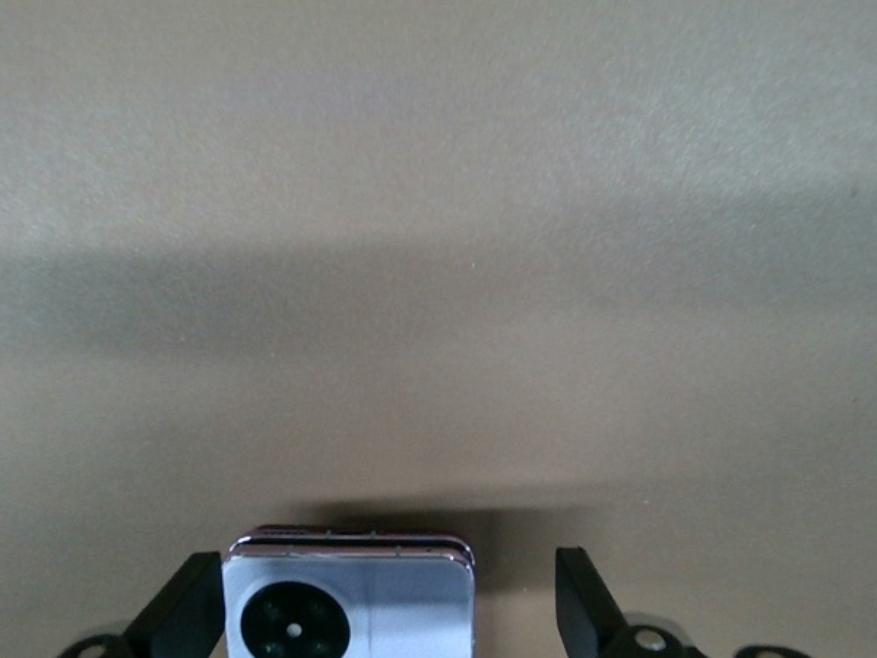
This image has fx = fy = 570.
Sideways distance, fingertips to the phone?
0.5 inches left
